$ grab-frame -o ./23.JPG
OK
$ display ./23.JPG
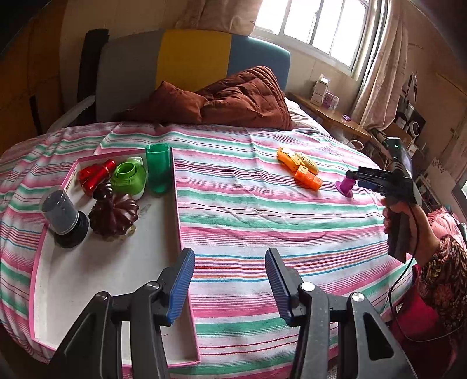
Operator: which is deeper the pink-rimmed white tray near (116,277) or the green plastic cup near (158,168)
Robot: The green plastic cup, by depth.
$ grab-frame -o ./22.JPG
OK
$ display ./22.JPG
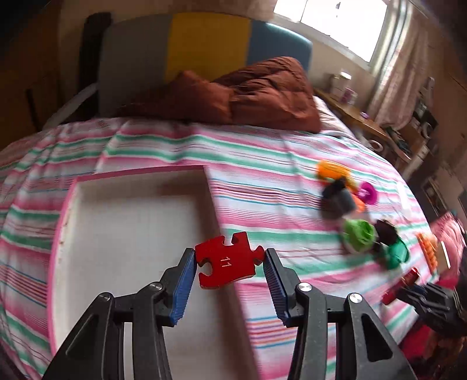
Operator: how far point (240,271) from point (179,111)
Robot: I'd say 329 mm.
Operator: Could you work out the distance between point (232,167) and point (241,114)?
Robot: About 154 mm.
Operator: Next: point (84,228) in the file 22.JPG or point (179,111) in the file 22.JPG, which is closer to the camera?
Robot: The nearer one is point (84,228) in the file 22.JPG.
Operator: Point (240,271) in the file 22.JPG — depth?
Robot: Depth: 105 mm.
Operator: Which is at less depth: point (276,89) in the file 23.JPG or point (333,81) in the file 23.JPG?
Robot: It's point (276,89) in the file 23.JPG.
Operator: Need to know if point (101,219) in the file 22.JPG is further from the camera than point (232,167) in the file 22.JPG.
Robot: Nope
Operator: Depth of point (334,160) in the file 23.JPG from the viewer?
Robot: Roughly 471 mm.
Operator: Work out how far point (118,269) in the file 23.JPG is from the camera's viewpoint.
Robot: 160 mm from the camera.
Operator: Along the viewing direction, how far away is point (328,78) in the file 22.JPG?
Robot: About 980 mm.
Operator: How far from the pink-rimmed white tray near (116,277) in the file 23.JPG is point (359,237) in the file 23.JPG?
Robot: I get 387 mm.
